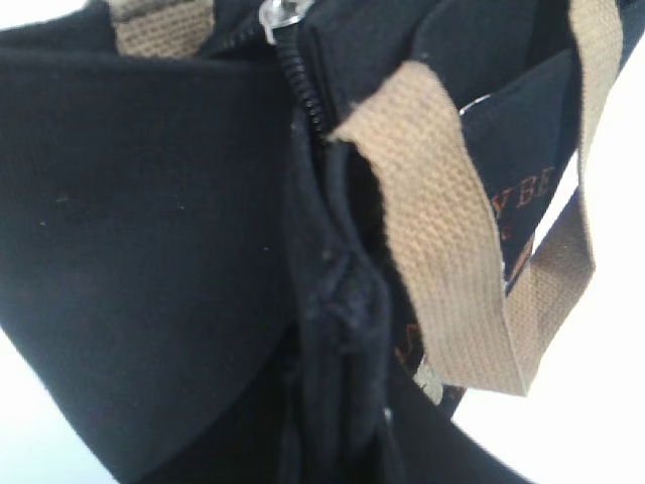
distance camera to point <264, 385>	8.7 centimetres.
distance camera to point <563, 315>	19.2 centimetres.
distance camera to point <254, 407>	8.1 centimetres.
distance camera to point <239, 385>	15.1 centimetres.
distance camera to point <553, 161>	16.5 centimetres.
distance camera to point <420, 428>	7.5 centimetres.
